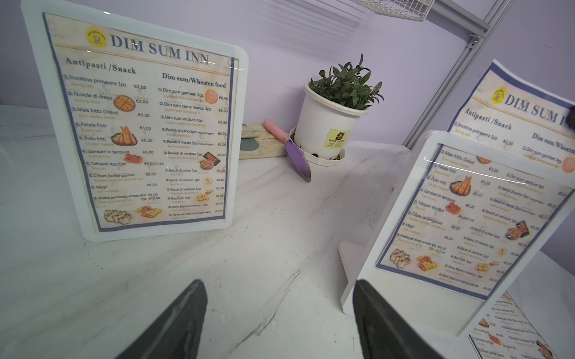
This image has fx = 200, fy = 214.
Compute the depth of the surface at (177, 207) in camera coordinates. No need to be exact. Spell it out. Twenty-five centimetres.
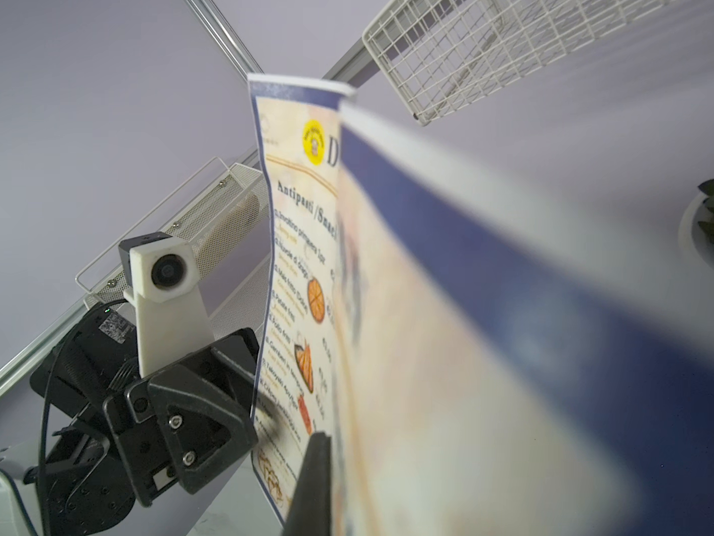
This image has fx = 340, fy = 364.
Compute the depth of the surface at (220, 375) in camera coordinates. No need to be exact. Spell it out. Twenty-two centimetres.
